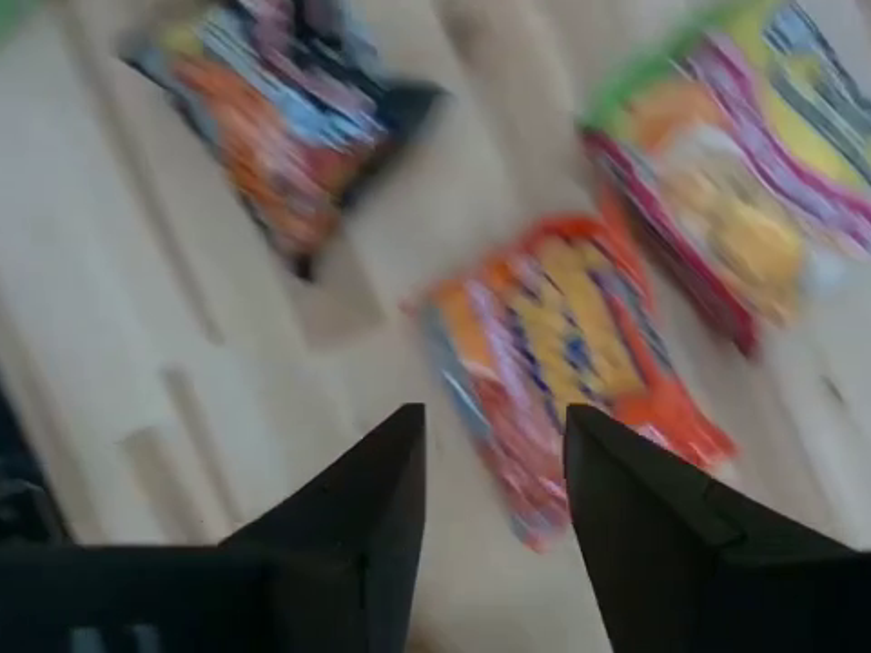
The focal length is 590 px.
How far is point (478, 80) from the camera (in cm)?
29.6
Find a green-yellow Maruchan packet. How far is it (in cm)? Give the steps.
Location: (764, 165)
Endpoints: (663, 46), (841, 275)
Size in the image = √((841 − 663)² + (275 − 46)²) = 290 px
Physical size ≈ 12.4 cm
Depth = focal length × physical size / size in the image = 590 × 12.4 / 290 = 25.2 cm
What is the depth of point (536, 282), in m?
0.264
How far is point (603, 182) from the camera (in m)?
0.286
